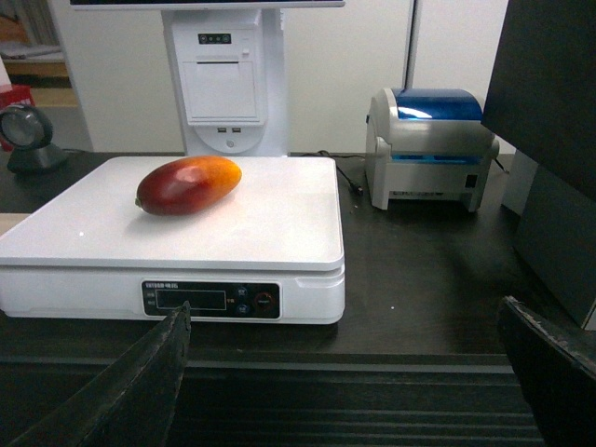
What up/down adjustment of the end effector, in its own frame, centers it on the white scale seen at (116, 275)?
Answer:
14 centimeters down
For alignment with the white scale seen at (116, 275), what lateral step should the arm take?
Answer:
19 centimeters left
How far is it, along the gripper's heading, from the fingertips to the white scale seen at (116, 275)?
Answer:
~21 centimeters
